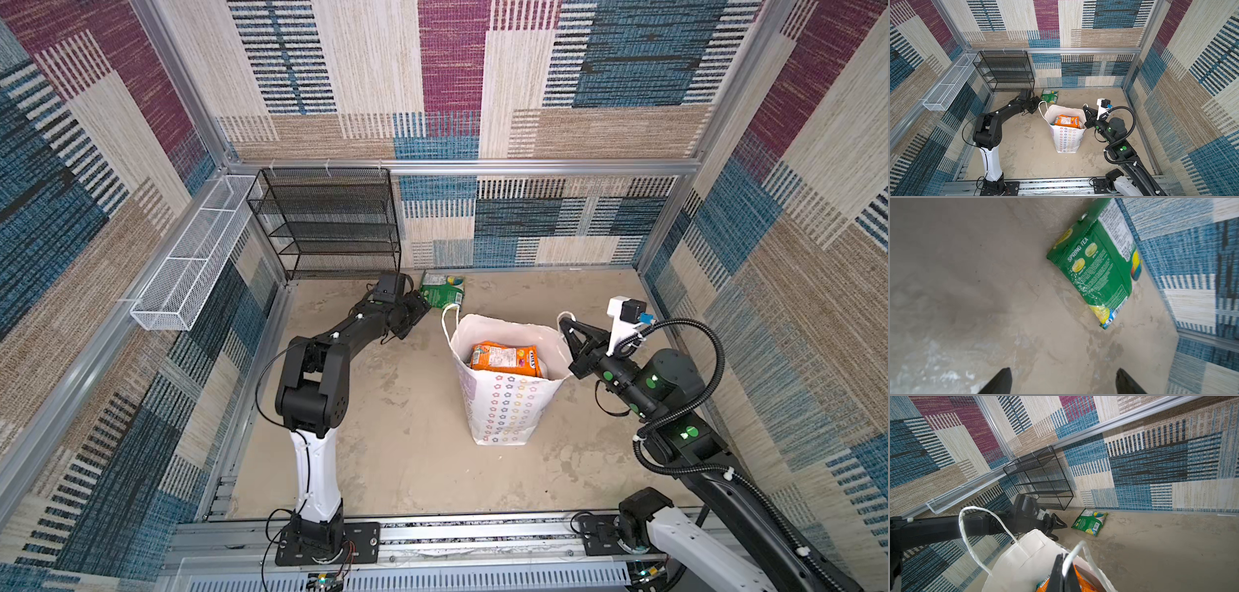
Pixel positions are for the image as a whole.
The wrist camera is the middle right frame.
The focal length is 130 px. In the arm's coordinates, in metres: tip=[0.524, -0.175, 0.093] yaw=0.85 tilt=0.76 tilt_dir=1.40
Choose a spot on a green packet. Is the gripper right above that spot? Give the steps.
Green packet: at (1096, 272)
Spot straight below the gripper: (1021, 344)
Gap right in the image ≈ 0.086 m
Gap up in the image ≈ 0.074 m
Image right, in the arm's axes = (cos(yaw), sin(yaw)) = (cos(0.85), sin(0.85)) = (0.660, 0.751)
Image up, in the arm's axes = (-sin(yaw), cos(yaw)) = (-0.751, 0.660)
Move = gap right × image right + gap up × image up = 0.086 × (0.660, 0.751) + 0.074 × (-0.751, 0.660) = (0.001, 0.113) m
New position = tip + move = (0.524, -0.175) + (0.001, 0.113) = (0.525, -0.062) m
Length of the move = √(0.001² + 0.113²) = 0.113 m
Lined up (within 0.02 m)? 0.113 ≥ 0.02, so no
